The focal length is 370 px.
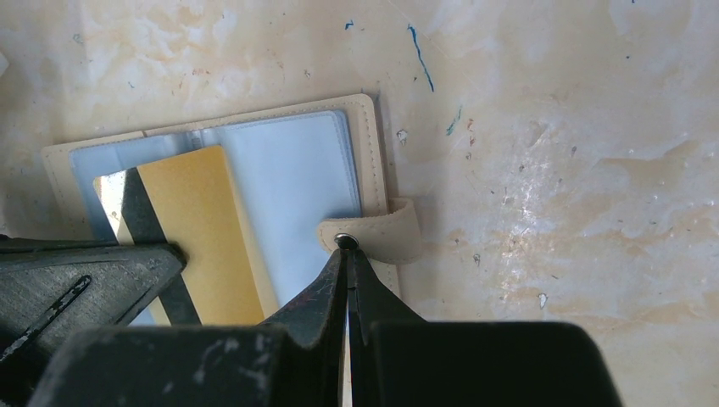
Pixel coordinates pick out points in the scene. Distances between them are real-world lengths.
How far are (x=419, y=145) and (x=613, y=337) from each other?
107 millimetres

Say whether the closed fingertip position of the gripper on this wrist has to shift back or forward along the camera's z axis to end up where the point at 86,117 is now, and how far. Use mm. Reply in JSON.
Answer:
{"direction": "forward", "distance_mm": 20}

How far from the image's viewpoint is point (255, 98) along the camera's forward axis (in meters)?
0.149

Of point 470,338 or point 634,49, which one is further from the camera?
point 634,49

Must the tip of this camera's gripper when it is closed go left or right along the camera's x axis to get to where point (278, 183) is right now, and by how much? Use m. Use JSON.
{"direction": "left", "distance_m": 0.029}

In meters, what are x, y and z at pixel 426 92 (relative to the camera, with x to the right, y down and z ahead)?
(0.024, -0.041, 0.134)

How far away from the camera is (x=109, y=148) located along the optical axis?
16.2 centimetres

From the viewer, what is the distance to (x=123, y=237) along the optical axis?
0.502 ft

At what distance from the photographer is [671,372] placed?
0.459 ft

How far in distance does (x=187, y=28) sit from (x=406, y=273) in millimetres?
134

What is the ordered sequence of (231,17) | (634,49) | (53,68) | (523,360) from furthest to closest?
(53,68), (231,17), (634,49), (523,360)

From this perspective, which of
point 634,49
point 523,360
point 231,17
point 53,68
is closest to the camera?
point 523,360

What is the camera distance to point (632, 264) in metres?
0.133

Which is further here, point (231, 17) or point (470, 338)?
point (231, 17)

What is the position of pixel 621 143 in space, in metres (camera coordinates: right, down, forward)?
(0.090, -0.021, 0.124)

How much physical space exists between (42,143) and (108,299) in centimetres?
9.2

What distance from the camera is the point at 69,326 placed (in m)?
0.146

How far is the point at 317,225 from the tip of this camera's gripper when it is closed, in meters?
0.018

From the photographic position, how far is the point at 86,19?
15.6 centimetres

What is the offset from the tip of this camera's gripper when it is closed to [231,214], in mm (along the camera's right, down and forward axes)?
(-51, -17, 6)

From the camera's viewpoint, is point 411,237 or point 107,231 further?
point 107,231

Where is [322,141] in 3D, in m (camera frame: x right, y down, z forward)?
(-0.014, -0.025, 0.140)

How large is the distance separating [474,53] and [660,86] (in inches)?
2.38

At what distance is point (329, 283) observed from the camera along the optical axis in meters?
0.104

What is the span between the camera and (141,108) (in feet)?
0.528

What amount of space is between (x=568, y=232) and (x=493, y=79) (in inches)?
2.48

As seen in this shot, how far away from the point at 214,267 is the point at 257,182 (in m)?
0.043
